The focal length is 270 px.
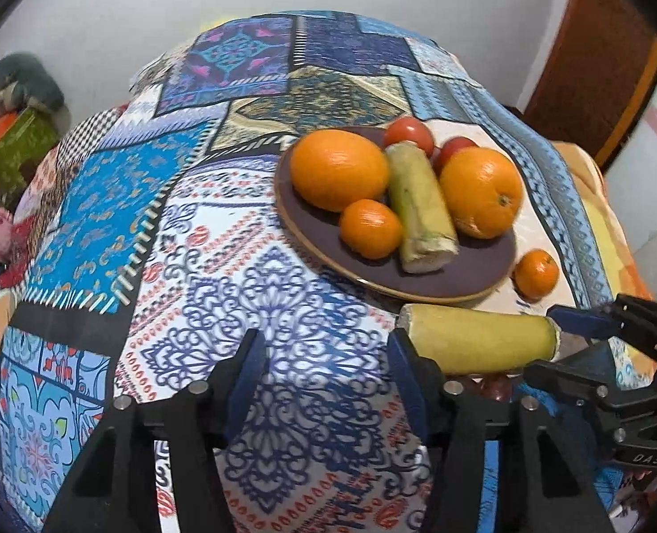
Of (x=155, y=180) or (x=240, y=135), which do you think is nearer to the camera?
(x=155, y=180)

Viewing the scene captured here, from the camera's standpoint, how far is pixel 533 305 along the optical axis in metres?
0.162

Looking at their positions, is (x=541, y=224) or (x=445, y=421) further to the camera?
(x=541, y=224)

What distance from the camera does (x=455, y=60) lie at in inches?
16.64

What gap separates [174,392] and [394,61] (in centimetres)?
49.2

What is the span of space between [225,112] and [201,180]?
6.22 inches

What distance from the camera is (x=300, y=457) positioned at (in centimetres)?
9.9

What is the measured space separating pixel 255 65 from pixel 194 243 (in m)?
0.322

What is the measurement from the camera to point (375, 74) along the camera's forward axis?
32.2 cm

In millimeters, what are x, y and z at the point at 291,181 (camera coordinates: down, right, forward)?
(-54, -23, 165)

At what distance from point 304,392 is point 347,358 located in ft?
0.091

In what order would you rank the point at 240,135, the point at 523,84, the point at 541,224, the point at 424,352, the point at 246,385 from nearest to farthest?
the point at 246,385, the point at 424,352, the point at 541,224, the point at 240,135, the point at 523,84

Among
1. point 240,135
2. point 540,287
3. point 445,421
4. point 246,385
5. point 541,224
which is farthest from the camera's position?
point 240,135

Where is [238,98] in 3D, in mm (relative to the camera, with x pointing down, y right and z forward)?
(-218, -117, 293)

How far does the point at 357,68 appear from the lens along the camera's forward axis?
32.7 centimetres

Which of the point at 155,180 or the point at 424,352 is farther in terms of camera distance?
the point at 155,180

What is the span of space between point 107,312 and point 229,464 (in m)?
0.121

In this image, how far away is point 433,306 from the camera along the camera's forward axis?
0.122m

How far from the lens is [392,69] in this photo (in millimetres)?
329

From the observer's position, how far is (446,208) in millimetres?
157

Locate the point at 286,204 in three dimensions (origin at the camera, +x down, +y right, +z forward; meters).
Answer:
(-0.037, -0.025, 0.161)

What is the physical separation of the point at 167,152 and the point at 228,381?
28.9 centimetres

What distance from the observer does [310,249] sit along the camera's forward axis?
5.71 inches
